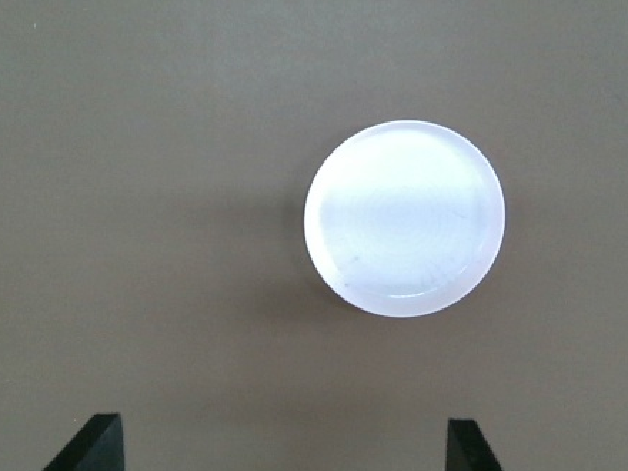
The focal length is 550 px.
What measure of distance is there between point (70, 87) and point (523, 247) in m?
0.450

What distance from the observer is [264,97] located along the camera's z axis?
0.504 m

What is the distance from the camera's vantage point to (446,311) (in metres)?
0.544

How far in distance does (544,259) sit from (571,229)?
0.125 feet

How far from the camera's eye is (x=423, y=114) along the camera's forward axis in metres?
0.504

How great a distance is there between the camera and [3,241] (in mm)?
540

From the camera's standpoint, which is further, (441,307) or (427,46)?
(441,307)

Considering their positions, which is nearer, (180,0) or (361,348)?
(180,0)

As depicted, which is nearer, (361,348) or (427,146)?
(427,146)

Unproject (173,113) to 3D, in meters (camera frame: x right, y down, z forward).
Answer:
(-0.129, -0.112, 0.510)

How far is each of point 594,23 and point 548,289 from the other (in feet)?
0.816

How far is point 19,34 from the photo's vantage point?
1.632 ft

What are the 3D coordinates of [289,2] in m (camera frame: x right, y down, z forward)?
(-0.022, -0.207, 0.486)

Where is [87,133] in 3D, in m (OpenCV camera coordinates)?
(-0.210, -0.095, 0.515)

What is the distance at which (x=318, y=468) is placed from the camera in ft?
1.919

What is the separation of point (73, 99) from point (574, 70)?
458 millimetres

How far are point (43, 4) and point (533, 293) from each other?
528mm

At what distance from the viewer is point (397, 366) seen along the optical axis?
558 millimetres

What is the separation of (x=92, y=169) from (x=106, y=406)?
0.245 m

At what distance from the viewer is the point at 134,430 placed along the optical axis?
0.580 m

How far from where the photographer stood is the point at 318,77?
499 millimetres
